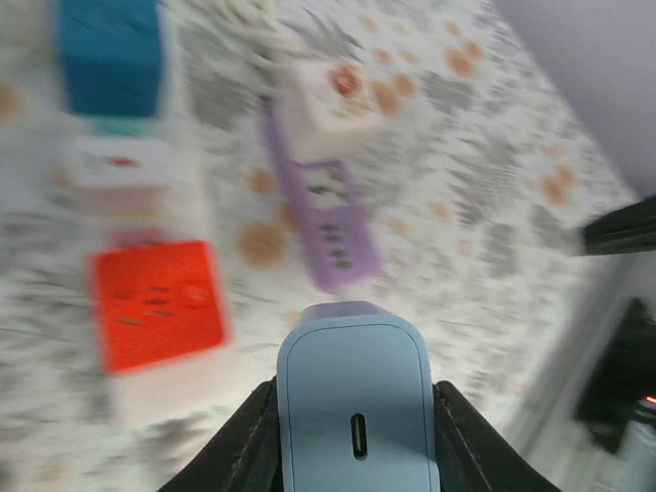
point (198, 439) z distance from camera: 27.2 cm
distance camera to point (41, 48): 32.5 cm
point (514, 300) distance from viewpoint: 45.3 cm
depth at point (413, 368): 7.9 cm
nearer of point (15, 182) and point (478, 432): Point (478, 432)
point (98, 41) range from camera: 25.2 cm
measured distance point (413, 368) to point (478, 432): 1.6 cm
